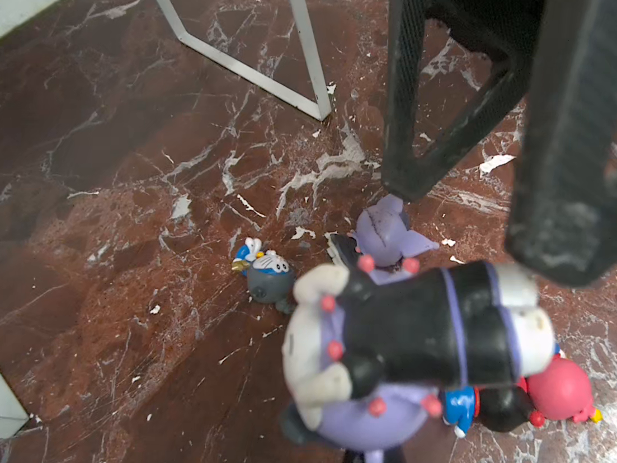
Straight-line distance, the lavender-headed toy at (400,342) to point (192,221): 26.6 cm.
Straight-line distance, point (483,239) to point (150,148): 28.6 cm.
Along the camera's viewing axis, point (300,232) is 27.8 cm out.
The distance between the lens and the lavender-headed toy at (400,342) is 6.2 cm.
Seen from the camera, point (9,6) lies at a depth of 16.3 cm.
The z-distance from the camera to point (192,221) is 30.7 cm.
